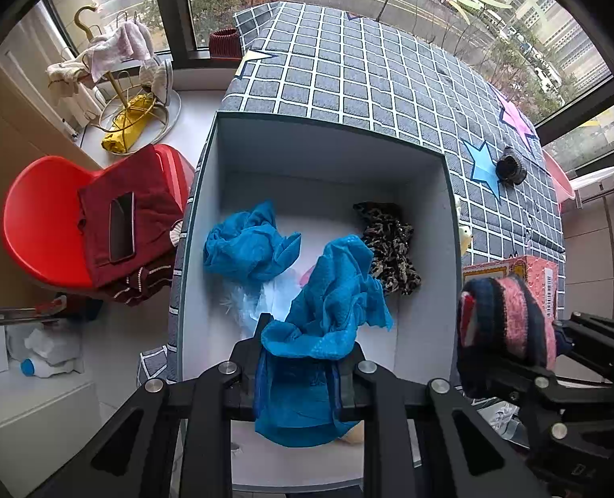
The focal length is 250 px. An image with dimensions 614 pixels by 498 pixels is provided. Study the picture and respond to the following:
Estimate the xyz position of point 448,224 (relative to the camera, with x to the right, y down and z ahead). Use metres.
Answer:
(0.123, -0.022, 0.187)

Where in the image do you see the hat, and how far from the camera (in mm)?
(502, 322), 73 mm

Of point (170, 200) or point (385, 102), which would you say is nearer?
point (385, 102)

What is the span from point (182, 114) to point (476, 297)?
1121 millimetres

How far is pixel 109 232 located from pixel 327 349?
56.7 centimetres

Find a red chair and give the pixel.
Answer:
(44, 227)

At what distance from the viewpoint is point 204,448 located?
0.041m

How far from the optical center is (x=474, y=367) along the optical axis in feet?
0.276

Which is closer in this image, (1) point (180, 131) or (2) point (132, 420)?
(2) point (132, 420)

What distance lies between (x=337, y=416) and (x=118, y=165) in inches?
26.00

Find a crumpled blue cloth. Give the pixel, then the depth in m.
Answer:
[331, 306], 0.083 m

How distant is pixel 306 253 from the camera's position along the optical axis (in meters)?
0.245

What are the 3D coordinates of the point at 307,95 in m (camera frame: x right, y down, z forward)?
(0.003, -0.212, 0.289)

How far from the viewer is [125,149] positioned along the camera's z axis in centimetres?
72.8

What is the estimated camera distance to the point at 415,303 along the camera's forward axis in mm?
225

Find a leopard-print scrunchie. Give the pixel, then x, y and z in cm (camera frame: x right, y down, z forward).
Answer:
[391,251], at (7.9, 0.2, 22.1)

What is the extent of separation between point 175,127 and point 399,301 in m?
1.020

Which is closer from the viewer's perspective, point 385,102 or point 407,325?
point 407,325

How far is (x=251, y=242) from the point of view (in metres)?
0.180

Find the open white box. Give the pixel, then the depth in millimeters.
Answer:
(327, 147), 201 millimeters

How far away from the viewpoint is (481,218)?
0.311 meters

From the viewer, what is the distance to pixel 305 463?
0.150 m

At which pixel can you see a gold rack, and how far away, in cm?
(127, 95), 64.9 cm
